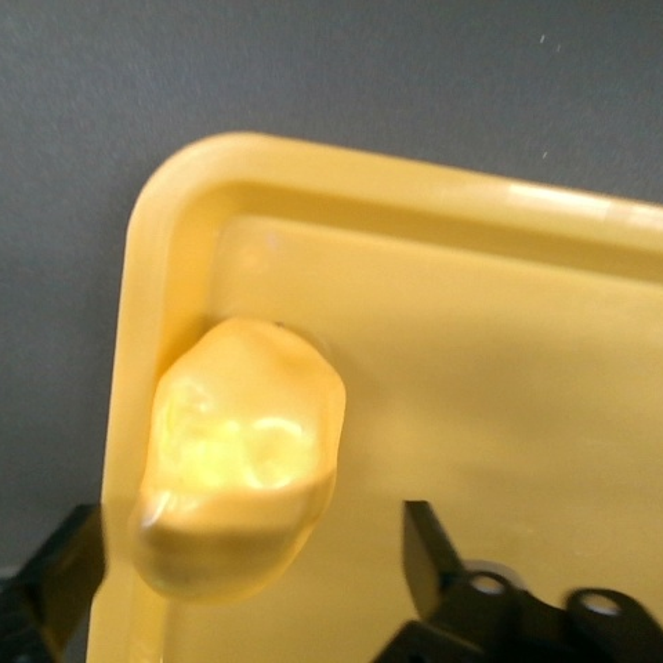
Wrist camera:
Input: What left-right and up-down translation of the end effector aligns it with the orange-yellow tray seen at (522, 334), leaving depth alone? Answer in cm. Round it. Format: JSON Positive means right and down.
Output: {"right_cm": 10, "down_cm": -6}
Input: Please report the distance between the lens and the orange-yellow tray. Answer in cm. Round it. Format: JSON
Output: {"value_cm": 20}
